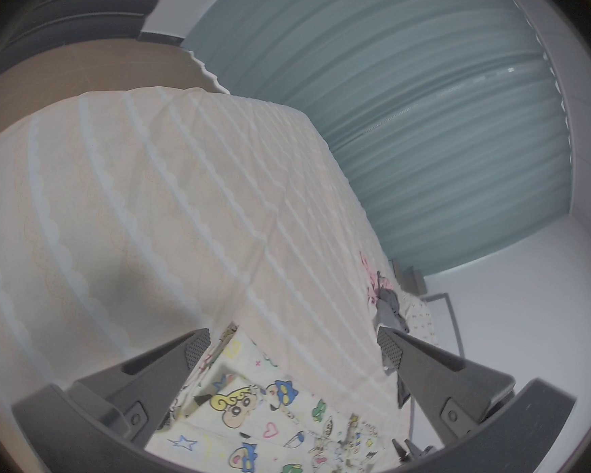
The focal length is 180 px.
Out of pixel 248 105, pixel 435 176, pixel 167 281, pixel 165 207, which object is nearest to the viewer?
pixel 167 281

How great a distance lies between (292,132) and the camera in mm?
658

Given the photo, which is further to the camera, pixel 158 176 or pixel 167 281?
pixel 158 176

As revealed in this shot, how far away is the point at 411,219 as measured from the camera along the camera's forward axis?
1.424 metres

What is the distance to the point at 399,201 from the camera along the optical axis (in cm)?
136.9

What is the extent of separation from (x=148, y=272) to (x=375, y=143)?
1462 millimetres

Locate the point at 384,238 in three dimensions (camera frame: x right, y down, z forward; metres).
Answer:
(0.875, 0.014, 1.616)

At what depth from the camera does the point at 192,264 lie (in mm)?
186

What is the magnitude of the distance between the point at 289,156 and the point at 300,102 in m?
0.966

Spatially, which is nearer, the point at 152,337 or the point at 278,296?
the point at 152,337

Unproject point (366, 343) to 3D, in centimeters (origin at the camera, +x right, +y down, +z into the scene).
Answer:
(23.3, 34.7, 48.9)

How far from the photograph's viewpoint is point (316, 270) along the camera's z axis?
1.321 ft

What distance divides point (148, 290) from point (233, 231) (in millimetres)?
142

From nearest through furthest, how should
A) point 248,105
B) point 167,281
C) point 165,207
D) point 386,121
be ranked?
point 167,281
point 165,207
point 248,105
point 386,121

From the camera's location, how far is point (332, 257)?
0.497 meters

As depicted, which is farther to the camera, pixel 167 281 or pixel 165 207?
pixel 165 207

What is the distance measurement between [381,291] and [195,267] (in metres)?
0.755

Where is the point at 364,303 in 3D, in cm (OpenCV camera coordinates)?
(24.5, 23.6, 57.5)

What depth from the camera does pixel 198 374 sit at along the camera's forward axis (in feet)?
0.444

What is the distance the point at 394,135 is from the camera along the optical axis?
1087 millimetres

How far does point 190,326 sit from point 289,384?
0.161 m

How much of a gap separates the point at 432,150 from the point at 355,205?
0.811m

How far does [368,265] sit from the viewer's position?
2.559ft
